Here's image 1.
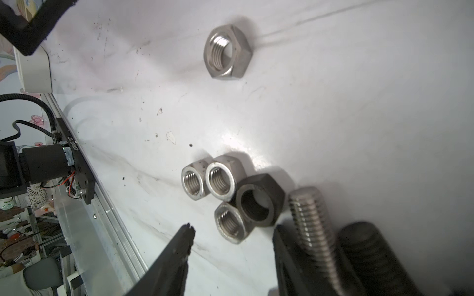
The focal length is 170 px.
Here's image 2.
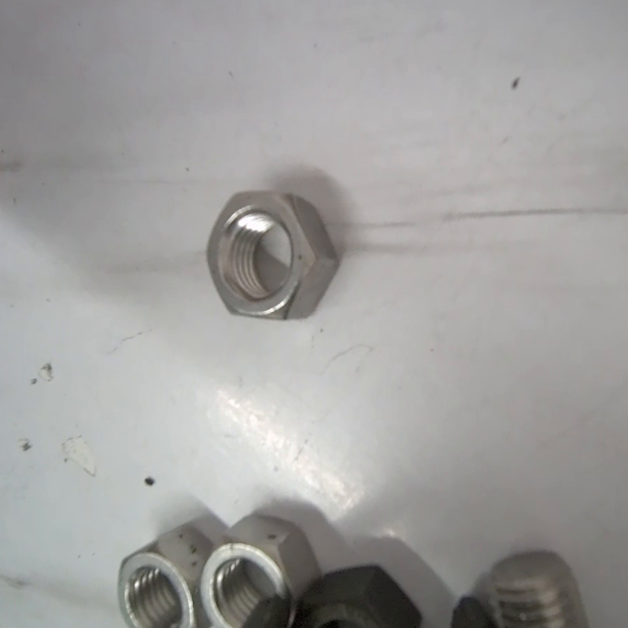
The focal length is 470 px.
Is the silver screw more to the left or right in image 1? right
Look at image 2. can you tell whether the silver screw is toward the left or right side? right
